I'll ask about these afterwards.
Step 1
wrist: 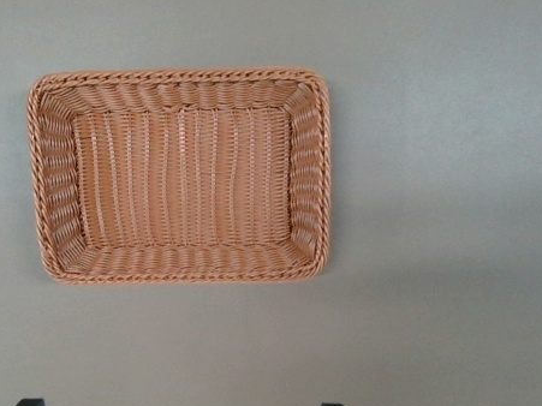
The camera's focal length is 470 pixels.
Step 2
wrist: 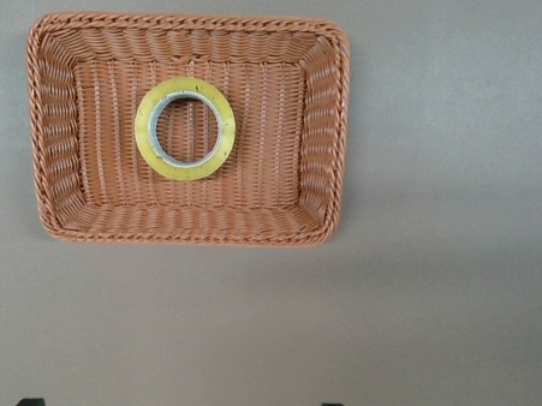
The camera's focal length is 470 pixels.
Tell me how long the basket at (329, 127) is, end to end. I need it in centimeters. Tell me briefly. Maybe 34.8cm.
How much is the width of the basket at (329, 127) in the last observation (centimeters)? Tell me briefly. Somewhere near 24.3cm.
